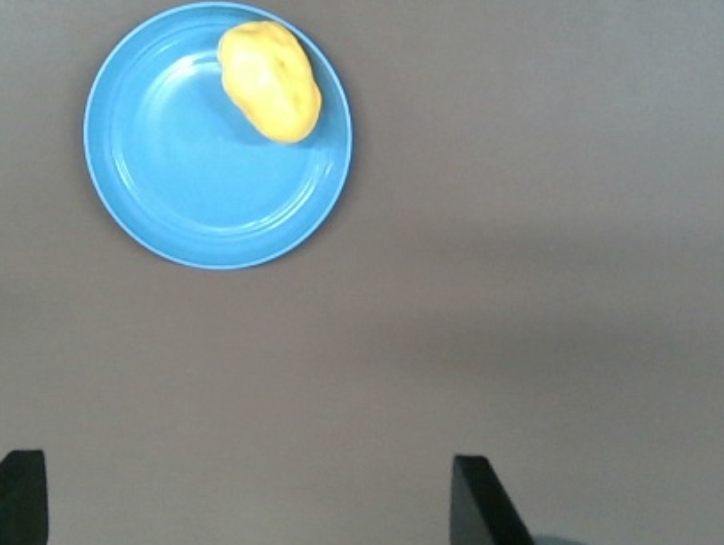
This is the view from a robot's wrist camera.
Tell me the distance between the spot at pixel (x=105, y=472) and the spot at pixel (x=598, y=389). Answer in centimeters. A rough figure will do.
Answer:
43 centimeters.
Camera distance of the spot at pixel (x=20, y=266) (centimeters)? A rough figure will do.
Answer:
53 centimeters.
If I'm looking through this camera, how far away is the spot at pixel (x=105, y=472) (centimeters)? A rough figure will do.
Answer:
59 centimeters.
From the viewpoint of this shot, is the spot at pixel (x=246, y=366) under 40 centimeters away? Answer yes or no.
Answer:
No.
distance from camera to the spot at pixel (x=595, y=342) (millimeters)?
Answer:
601 millimeters.
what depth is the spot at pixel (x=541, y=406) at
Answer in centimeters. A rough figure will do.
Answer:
61 centimeters.
